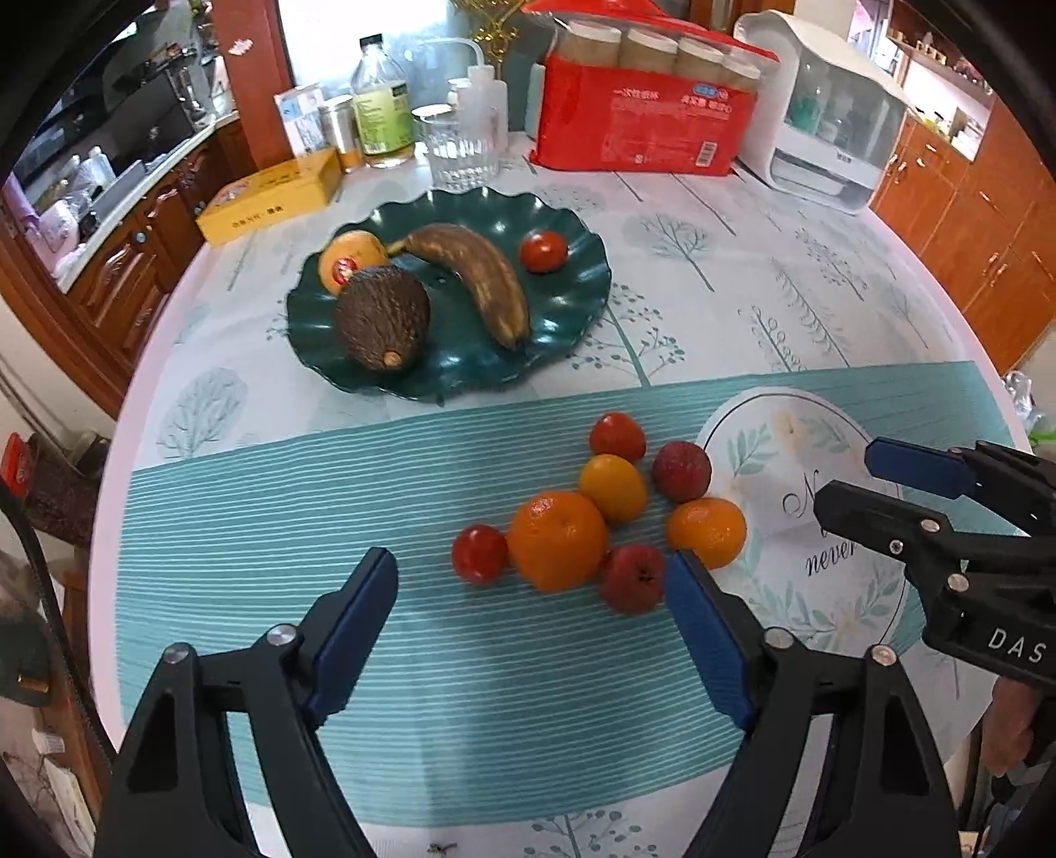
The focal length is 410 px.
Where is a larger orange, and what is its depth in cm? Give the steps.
Location: (559, 537)
Edge pixels: (510, 556), (605, 524)
Size in the image = √((605 - 510)² + (556 - 524)²) = 100 px
Real size ≈ 4.4 cm
Depth = focal length · real size / size in the image = 410 · 4.4 / 100 = 18.0 cm
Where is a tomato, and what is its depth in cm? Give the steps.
Location: (478, 549)
Edge pixels: (463, 578), (496, 529)
Size in the image = √((496 - 463)² + (578 - 529)²) = 59 px
Real size ≈ 2.7 cm
Depth = focal length · real size / size in the image = 410 · 2.7 / 59 = 18.8 cm
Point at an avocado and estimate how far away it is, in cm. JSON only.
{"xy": [383, 305], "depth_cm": 20.4}
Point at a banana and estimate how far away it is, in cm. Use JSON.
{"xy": [456, 248], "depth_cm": 25.6}
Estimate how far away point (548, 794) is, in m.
0.14
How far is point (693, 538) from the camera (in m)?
0.17
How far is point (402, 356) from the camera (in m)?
0.22
